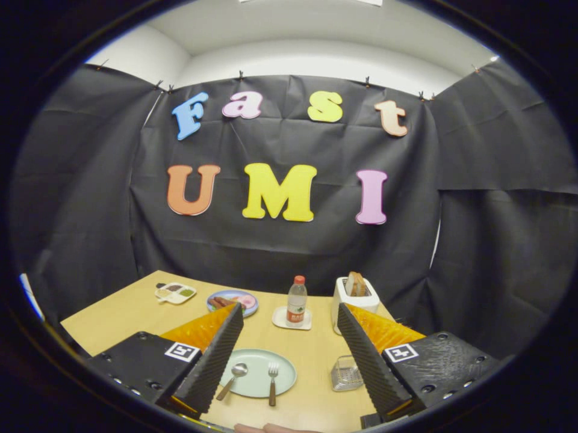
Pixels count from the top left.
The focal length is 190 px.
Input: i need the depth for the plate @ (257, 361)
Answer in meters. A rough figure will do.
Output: Roughly 0.35 meters from the viewpoint.
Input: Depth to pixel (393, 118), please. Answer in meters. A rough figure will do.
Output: It's roughly 0.86 meters from the lens.
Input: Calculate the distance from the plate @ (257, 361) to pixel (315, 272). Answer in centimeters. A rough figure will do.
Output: Around 59 centimeters, point to point.
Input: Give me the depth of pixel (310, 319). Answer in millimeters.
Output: I'd say 586 millimeters.
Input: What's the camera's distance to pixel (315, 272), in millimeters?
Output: Roughly 891 millimeters.
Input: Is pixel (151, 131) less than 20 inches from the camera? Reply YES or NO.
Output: NO
